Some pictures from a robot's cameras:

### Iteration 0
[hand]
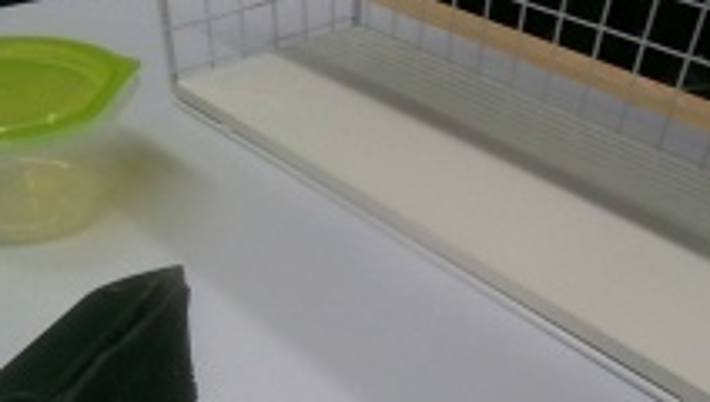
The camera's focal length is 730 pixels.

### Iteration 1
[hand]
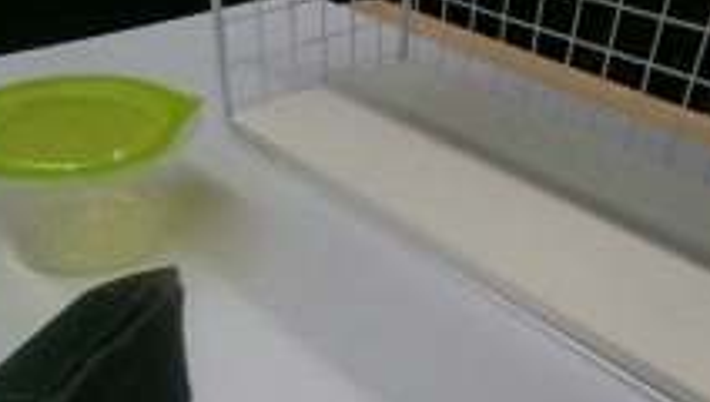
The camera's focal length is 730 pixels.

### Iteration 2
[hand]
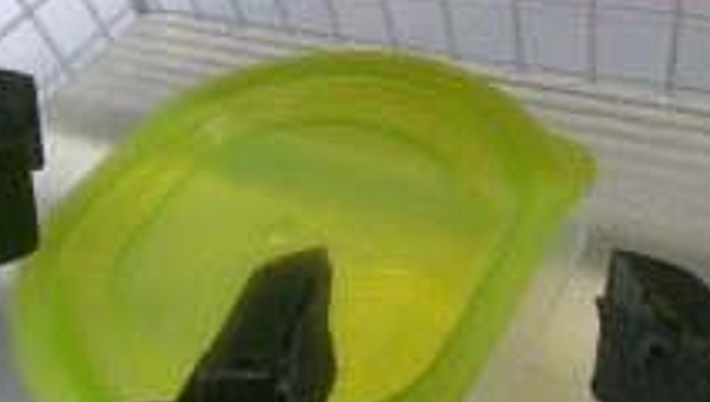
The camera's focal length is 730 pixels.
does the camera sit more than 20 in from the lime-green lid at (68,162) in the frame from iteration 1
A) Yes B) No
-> B) No
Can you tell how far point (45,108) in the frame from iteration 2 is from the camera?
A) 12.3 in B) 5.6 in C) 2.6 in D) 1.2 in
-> A) 12.3 in
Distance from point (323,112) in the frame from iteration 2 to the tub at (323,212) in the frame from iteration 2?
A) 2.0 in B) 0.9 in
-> B) 0.9 in
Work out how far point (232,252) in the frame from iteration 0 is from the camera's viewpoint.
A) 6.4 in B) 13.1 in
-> B) 13.1 in
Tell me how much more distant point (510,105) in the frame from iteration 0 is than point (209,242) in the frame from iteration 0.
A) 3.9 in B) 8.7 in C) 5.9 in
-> A) 3.9 in
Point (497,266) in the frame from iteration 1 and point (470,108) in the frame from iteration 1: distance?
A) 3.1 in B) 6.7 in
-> B) 6.7 in
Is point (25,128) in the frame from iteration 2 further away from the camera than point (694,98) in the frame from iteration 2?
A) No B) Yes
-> A) No
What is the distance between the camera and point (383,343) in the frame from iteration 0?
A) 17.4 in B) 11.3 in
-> B) 11.3 in
